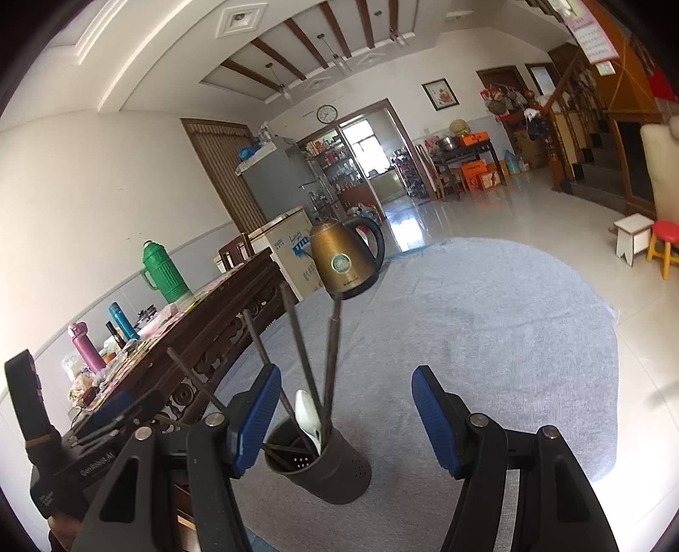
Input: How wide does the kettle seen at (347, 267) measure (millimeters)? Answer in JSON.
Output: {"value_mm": 205}
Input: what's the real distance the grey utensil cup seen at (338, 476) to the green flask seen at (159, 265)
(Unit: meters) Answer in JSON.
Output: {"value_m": 1.119}
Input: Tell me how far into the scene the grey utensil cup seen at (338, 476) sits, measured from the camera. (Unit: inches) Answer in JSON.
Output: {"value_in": 8.3}
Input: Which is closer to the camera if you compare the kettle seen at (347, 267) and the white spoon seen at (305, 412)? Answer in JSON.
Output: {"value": "white spoon"}
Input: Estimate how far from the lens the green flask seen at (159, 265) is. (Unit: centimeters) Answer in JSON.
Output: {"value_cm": 92.5}
